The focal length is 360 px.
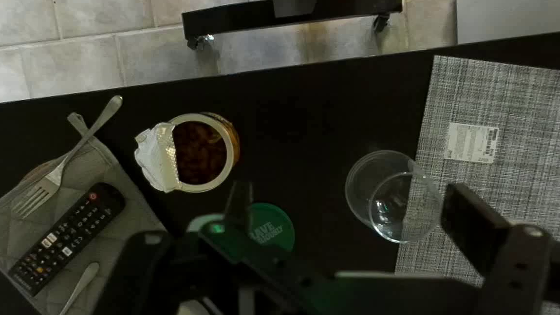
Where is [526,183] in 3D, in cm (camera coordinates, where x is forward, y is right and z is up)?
(44.5, 30.5, -3.2)

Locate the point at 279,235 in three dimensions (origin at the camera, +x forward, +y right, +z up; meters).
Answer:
(0.457, 0.000, -0.100)

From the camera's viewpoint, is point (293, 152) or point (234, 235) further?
point (293, 152)

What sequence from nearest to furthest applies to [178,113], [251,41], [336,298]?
[336,298] < [178,113] < [251,41]

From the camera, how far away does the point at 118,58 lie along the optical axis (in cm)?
114.2

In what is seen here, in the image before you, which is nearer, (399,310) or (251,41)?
(399,310)

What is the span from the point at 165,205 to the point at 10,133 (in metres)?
0.212

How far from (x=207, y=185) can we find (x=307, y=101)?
155 millimetres

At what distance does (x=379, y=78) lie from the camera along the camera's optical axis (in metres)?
0.426

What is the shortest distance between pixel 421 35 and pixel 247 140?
3.003 ft

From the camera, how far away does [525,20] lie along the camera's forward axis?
2.634 ft

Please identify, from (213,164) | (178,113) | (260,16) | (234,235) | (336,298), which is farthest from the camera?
(260,16)

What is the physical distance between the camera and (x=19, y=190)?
43.8 centimetres

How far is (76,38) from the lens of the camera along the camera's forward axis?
1135 mm

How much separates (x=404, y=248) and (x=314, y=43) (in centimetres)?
82.8

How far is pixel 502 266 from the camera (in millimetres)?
92

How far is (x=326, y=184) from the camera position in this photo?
0.450 meters

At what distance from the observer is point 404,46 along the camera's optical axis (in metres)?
1.134

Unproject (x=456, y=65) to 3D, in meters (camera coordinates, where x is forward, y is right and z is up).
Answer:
(0.423, 0.208, 0.109)

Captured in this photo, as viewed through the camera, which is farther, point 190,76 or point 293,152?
point 190,76

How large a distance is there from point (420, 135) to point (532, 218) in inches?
7.14

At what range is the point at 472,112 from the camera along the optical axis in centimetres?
43.1

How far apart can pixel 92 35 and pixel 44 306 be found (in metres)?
0.934
